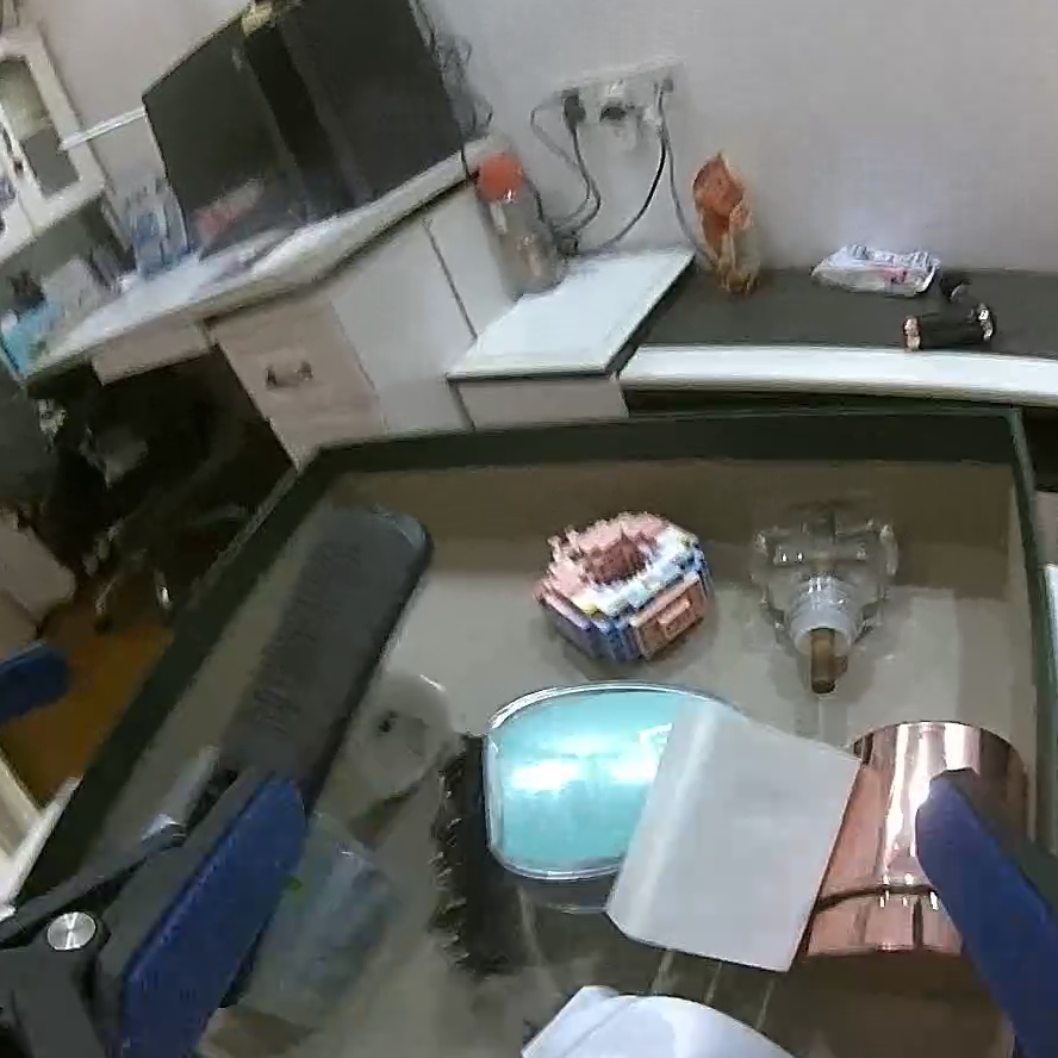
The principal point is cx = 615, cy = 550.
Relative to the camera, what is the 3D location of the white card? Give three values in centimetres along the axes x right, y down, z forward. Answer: [2.8, 5.6, 14.4]
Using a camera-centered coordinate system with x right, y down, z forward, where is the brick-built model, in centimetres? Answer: [0.7, 0.6, 23.7]
